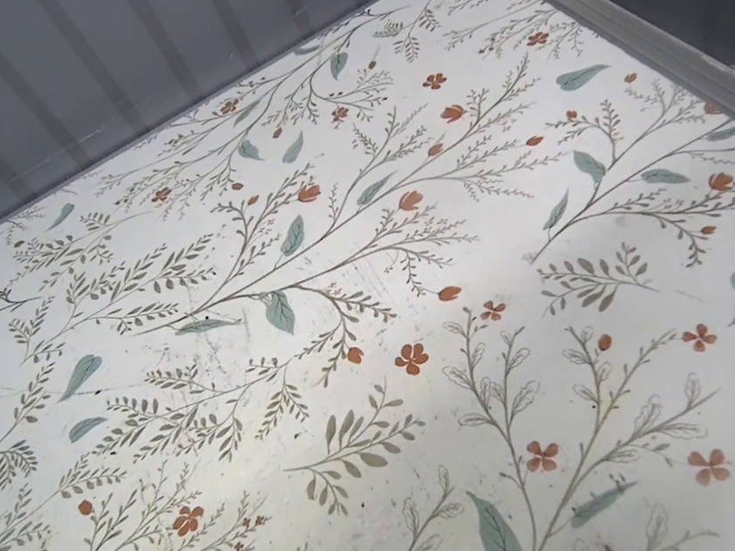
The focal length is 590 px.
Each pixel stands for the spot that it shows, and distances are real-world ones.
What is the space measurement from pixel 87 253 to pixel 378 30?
0.891ft

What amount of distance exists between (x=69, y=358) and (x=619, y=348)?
1.051 feet

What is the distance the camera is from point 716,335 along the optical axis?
0.239 meters

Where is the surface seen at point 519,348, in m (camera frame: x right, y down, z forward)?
(0.071, 0.033, 0.270)

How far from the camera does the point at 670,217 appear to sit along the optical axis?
28.4cm

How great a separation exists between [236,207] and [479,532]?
0.878 feet

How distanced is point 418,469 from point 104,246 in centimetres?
29.7

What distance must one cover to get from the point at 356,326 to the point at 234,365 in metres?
0.071

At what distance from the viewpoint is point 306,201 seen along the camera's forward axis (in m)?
0.391

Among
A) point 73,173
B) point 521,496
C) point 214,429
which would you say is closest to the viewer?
point 521,496

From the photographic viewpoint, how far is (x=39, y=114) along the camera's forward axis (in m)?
0.521

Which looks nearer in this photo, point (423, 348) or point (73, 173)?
point (423, 348)

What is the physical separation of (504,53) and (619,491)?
0.296 m

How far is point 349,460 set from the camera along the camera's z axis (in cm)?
26.7

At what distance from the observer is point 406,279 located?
32.1cm

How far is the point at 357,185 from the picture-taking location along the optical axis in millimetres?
383

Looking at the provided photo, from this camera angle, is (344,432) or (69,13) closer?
(344,432)

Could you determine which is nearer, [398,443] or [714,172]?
[398,443]

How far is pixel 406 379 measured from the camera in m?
0.282

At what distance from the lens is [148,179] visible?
472 millimetres

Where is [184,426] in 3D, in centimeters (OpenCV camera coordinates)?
(-9.5, 7.5, 31.4)

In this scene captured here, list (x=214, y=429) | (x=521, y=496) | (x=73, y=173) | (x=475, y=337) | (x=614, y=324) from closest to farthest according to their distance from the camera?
(x=521, y=496) → (x=614, y=324) → (x=475, y=337) → (x=214, y=429) → (x=73, y=173)

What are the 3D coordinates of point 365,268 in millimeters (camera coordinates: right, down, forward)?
(0, -3, 337)
